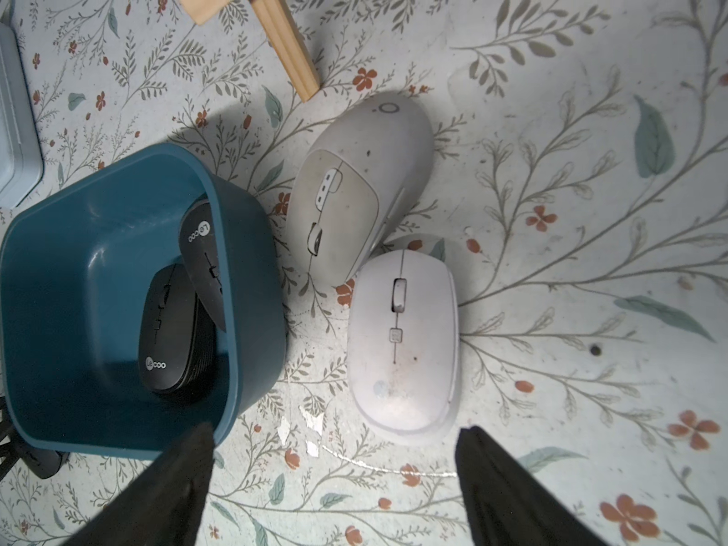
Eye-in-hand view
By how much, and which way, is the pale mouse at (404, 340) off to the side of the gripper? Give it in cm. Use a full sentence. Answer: The sideways correction needed to align the end effector with the pale mouse at (404, 340) is 3.2 cm to the right.
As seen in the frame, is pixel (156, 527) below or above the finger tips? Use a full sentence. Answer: Pixel (156, 527) appears below the finger tips in the frame.
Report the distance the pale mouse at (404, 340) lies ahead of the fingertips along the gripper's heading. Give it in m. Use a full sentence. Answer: The pale mouse at (404, 340) lies ahead of the gripper tips, along the gripper axis, by 0.060 m.
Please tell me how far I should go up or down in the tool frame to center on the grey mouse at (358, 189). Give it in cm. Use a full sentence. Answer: For the arm to point straight at the grey mouse at (358, 189), its up/down shift in the gripper's own frame is 5.2 cm up.
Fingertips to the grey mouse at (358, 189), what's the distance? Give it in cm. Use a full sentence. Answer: The gap between the jaw tips and the grey mouse at (358, 189) is about 10.4 cm.
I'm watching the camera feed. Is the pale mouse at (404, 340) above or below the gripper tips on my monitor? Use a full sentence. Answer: In the picture, the pale mouse at (404, 340) is above the gripper tips.
